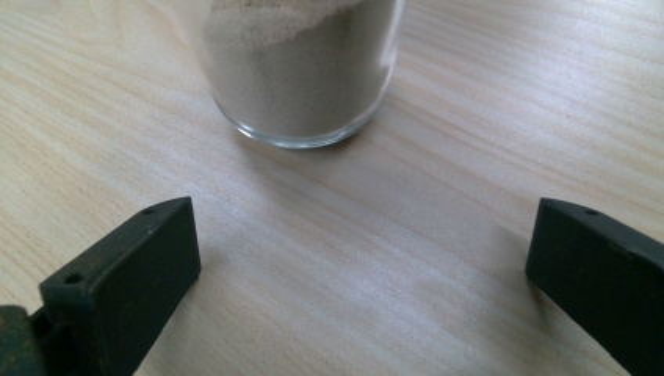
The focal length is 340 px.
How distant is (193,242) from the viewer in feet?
0.29

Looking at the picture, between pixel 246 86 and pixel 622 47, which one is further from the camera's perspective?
pixel 622 47

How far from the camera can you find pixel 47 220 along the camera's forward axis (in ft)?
0.41

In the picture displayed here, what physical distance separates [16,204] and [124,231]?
9.5 centimetres

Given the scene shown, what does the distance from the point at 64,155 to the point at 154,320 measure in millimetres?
105

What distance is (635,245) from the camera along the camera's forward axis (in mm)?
66

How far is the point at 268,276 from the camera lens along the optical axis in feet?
0.38

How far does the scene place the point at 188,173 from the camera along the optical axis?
135mm

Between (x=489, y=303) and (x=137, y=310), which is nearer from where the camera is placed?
(x=137, y=310)

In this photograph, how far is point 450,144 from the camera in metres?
0.14

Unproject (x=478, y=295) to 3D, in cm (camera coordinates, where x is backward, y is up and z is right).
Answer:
(-11.4, -3.6, 5.0)

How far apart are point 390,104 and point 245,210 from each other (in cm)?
7.9

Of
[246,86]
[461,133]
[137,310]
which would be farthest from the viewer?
[461,133]

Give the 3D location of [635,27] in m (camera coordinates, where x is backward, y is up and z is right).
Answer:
(-0.179, 0.085, 0.160)

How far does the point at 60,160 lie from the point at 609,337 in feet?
0.61

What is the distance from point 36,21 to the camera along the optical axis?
6.96 inches

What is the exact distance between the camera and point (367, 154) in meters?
0.14
